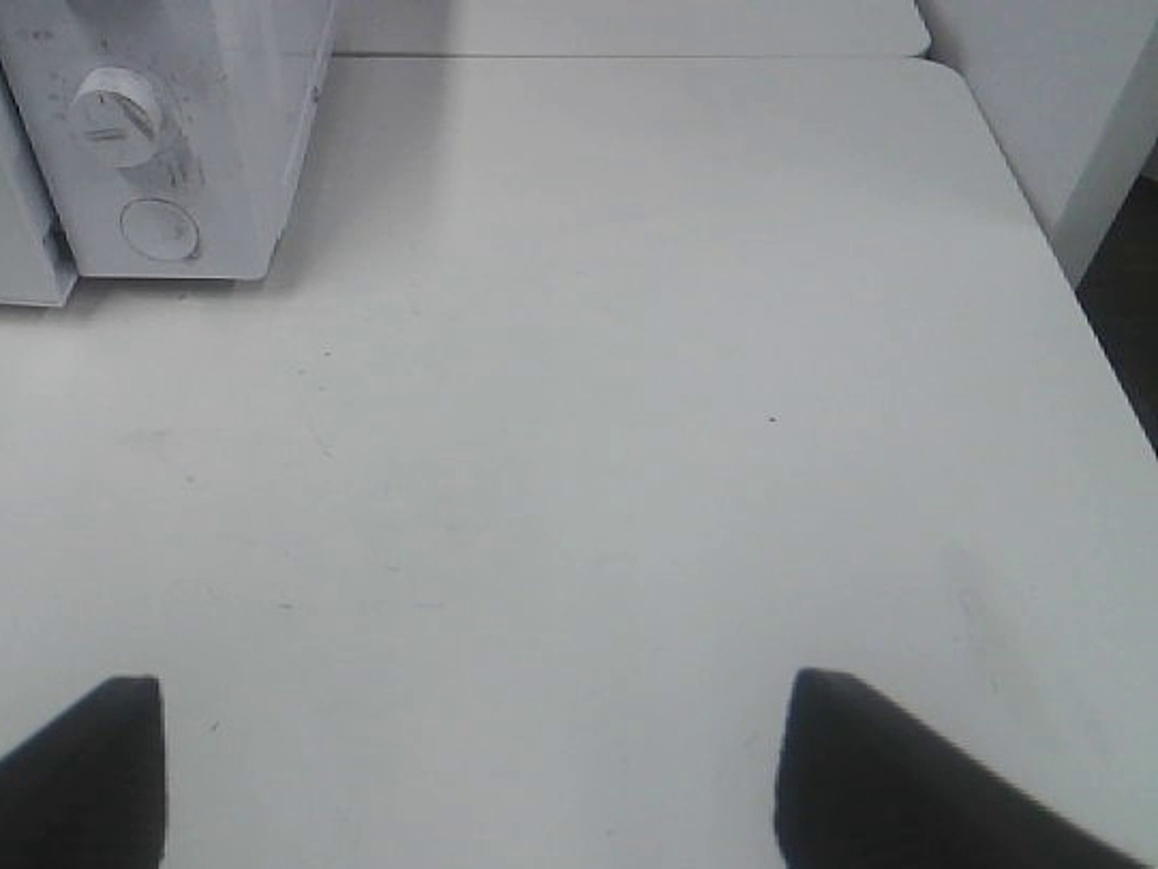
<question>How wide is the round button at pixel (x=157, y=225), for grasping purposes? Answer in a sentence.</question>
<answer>From the image, the width of the round button at pixel (x=157, y=225) is estimated at 0.035 m.</answer>
